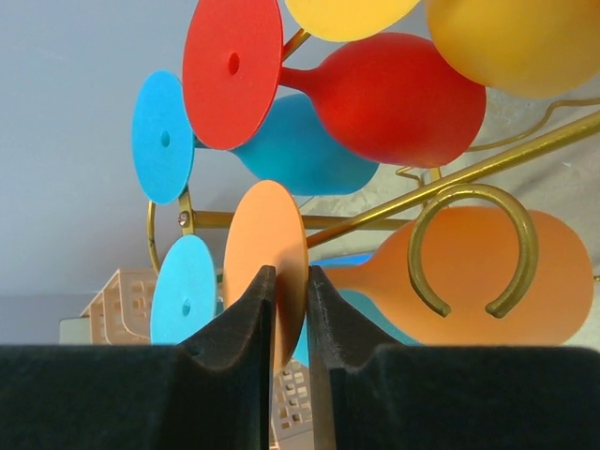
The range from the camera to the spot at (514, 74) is 8 in.
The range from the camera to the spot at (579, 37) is 7 in.
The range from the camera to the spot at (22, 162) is 17 in.
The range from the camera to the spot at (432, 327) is 7 in.
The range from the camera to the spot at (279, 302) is 5 in.
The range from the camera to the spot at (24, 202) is 20 in.
